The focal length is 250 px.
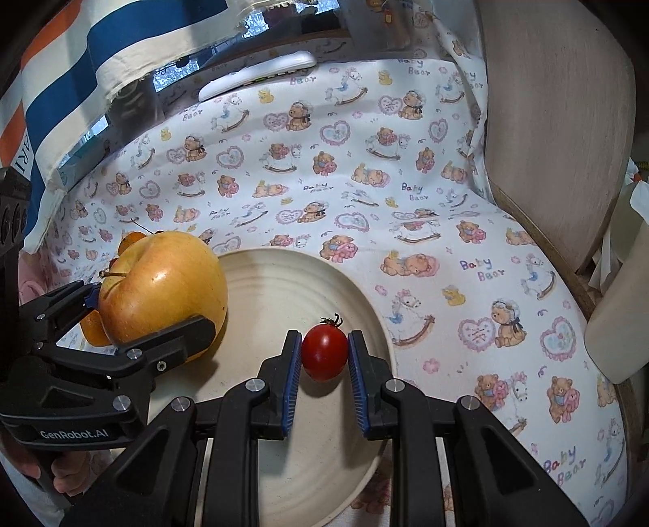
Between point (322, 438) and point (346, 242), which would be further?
point (346, 242)

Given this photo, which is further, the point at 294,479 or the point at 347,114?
the point at 347,114

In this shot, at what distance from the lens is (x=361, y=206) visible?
25.4cm

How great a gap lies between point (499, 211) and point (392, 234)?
0.139m

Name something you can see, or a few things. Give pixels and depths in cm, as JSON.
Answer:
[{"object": "cherry tomato", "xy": [324, 354], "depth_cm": 11.1}, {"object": "plate", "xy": [377, 320], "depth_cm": 12.5}, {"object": "apple", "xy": [162, 292], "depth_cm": 10.3}]

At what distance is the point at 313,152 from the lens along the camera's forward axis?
0.281m

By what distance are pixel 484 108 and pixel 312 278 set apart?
28.1cm

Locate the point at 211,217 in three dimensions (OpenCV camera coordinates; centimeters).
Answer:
(-15.0, -7.4, 30.1)

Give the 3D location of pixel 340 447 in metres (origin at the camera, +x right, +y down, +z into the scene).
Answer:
(0.008, 0.088, 0.104)

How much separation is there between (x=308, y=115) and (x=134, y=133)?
10.00 inches

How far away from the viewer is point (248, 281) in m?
0.185

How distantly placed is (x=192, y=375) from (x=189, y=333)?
5.7 centimetres

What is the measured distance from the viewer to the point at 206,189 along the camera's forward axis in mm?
303

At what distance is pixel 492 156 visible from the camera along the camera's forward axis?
0.240 metres

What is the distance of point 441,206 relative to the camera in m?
0.280

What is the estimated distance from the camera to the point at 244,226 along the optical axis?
0.263 m

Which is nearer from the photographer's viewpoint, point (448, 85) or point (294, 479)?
point (294, 479)

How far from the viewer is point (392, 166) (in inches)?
11.36
